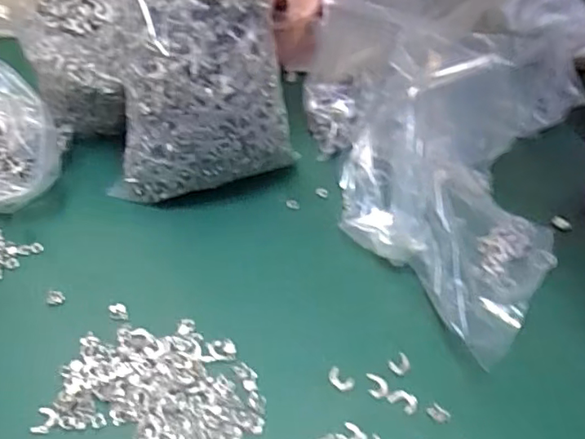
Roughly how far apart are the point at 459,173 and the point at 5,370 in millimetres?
484

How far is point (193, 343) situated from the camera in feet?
1.458

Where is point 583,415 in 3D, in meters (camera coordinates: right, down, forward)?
(0.219, 0.151, 0.466)

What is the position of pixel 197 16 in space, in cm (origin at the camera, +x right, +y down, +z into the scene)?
(-7.9, -16.3, 44.1)

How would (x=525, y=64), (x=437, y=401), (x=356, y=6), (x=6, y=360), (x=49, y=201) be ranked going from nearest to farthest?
(x=6, y=360) < (x=437, y=401) < (x=49, y=201) < (x=356, y=6) < (x=525, y=64)

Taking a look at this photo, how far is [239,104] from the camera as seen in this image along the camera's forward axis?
1.540 feet

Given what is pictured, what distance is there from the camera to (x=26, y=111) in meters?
0.510

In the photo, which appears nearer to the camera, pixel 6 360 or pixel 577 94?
pixel 6 360

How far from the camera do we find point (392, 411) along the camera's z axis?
43.9cm

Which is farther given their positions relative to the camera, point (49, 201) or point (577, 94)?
point (577, 94)

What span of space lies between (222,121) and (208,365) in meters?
0.202

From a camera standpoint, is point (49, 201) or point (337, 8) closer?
point (49, 201)

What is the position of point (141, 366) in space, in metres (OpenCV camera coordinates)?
(-0.119, 0.114, 0.419)

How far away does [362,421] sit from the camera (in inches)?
16.80

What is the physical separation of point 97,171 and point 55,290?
0.153m

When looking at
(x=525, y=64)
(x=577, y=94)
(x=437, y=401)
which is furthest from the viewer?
(x=577, y=94)

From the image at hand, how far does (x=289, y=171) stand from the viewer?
60.8cm

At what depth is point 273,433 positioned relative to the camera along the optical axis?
0.408 m

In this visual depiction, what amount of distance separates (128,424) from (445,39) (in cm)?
45.3

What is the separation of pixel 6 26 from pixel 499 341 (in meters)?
0.657

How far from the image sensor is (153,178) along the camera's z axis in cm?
50.2

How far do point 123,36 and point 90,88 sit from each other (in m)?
0.057

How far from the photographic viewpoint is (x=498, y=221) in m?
0.580
